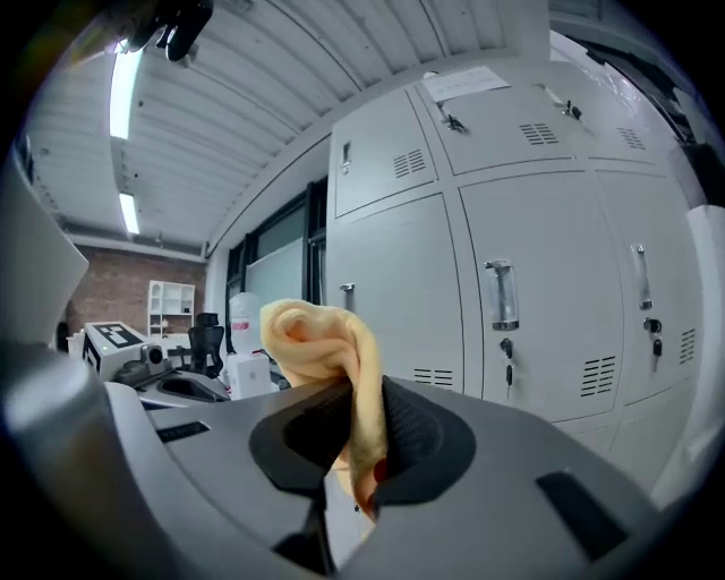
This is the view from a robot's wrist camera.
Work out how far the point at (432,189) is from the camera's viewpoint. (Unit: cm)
The camera is 29.4 centimeters from the point at (432,189).

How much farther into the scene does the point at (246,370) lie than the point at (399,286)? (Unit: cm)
83.3 centimeters farther.

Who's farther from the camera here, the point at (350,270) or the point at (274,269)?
The point at (274,269).

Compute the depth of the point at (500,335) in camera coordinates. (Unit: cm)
The depth is 22.0 centimeters.

